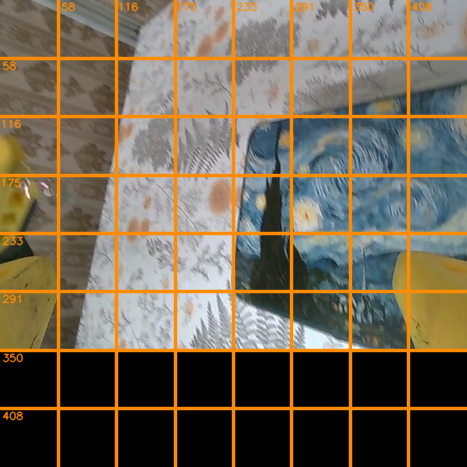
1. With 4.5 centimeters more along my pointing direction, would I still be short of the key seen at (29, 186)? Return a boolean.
true
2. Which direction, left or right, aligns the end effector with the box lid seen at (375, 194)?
right
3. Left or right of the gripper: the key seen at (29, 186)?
left
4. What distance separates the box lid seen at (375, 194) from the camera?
17.8 centimeters
